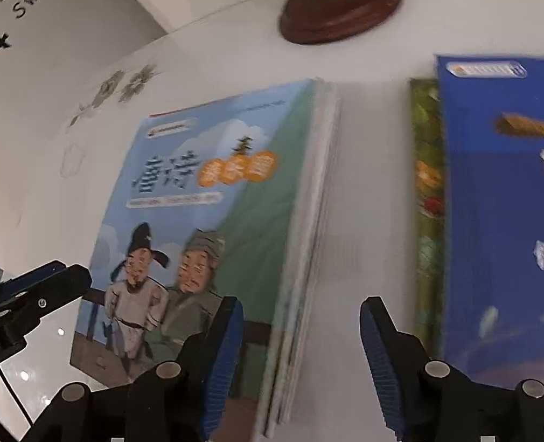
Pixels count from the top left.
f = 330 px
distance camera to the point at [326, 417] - 6 inches
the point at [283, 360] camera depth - 6 inches
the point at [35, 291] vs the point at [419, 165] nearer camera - The point at [35, 291]
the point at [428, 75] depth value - 8 inches
